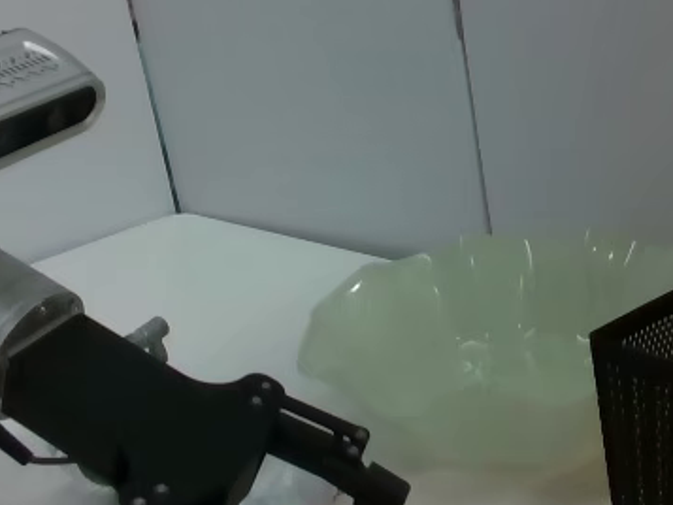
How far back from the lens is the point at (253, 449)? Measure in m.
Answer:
0.413 metres
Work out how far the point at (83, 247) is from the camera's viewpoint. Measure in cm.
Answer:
102.9 centimetres
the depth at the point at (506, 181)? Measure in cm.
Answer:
74.4 centimetres
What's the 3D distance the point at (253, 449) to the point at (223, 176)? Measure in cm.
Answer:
62.0 centimetres
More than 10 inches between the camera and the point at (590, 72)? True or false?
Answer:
true
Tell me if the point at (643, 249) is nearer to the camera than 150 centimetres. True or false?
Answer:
true
